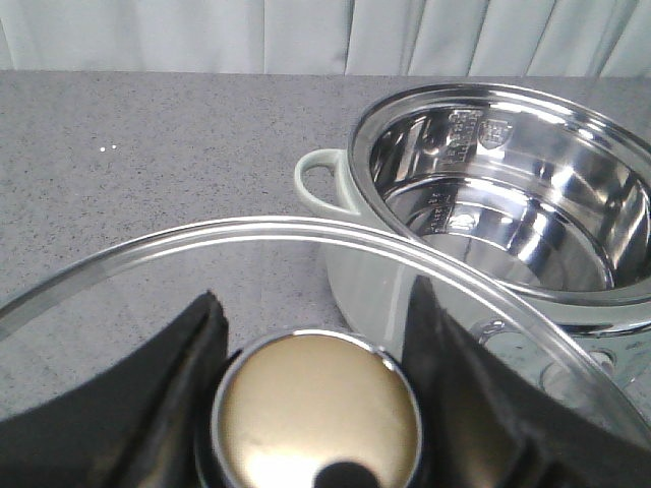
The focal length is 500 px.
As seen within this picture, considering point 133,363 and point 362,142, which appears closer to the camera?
point 133,363

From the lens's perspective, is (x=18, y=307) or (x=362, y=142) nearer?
(x=18, y=307)

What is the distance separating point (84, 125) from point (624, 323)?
1.821 ft

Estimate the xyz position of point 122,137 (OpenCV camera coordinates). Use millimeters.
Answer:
(-228, -94, 562)

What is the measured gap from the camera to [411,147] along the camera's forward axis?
1.367 feet

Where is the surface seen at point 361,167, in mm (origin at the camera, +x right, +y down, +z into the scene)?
(23, -36, 326)

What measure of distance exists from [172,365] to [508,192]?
1.341 ft

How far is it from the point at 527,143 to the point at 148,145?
391mm

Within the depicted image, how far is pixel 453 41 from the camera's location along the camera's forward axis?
713 millimetres

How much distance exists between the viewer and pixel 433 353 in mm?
104

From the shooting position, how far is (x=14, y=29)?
613mm

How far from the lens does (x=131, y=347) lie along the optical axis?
357mm

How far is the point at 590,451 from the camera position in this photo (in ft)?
0.216

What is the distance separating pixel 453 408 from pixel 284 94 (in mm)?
616

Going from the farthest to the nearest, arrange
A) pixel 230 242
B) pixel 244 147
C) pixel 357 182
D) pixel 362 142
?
pixel 244 147, pixel 362 142, pixel 357 182, pixel 230 242

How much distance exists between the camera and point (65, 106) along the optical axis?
60.0cm

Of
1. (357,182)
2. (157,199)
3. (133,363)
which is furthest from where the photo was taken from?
(157,199)

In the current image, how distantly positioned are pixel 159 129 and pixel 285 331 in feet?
1.728

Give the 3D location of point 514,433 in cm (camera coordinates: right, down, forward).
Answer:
(2.7, 3.0, 7.1)

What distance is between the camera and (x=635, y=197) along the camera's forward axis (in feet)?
1.203

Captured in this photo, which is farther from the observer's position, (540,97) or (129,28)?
(129,28)

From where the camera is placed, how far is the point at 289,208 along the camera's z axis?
0.494m

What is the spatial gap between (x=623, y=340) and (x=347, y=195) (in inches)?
6.85
